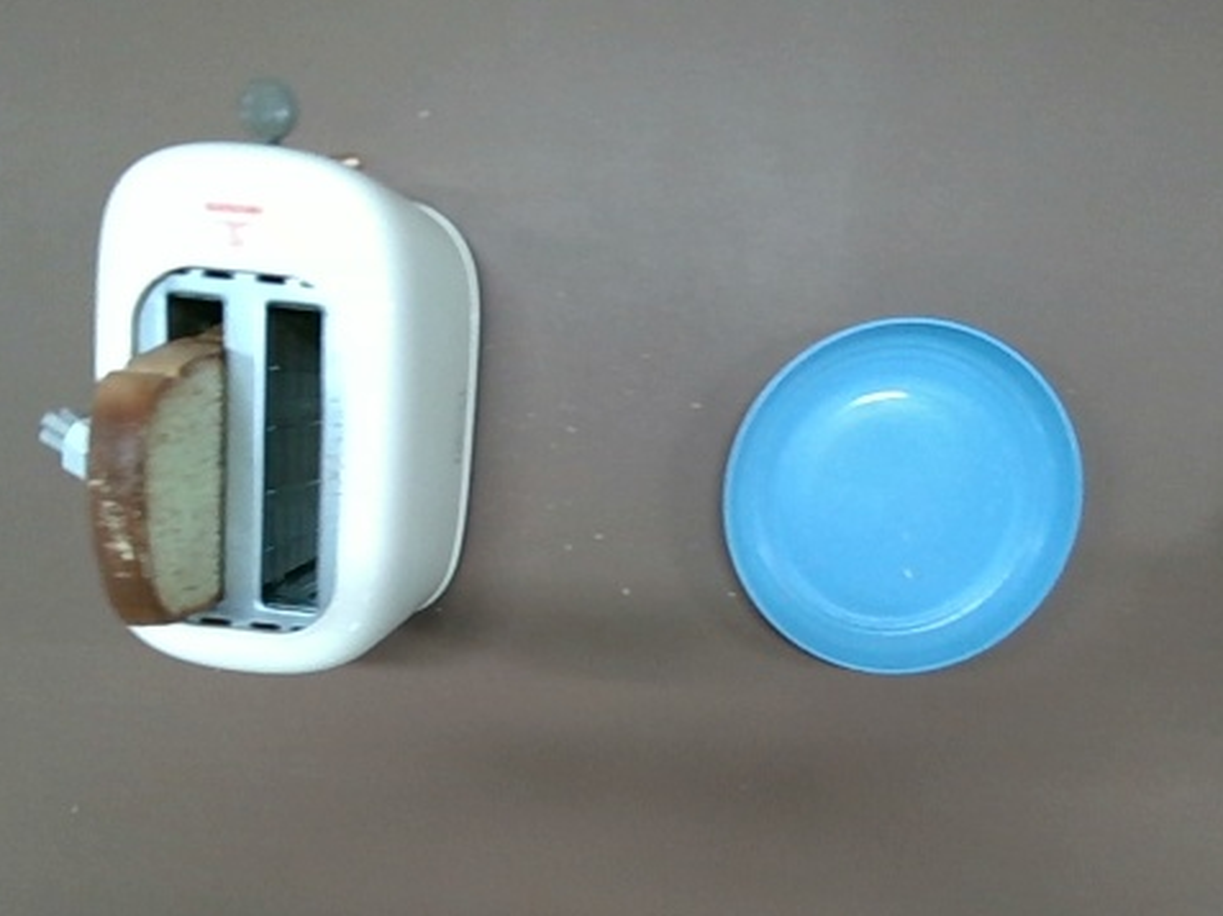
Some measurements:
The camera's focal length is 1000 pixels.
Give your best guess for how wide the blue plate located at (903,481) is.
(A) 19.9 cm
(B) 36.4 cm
A
